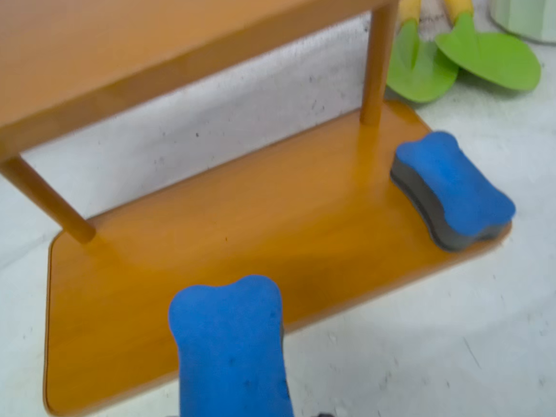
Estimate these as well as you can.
The physical length of the blue eraser located at (x=467, y=210) comes to roughly three inches.
In camera coordinates, the blue eraser located at (x=467, y=210) has a depth of seven inches.
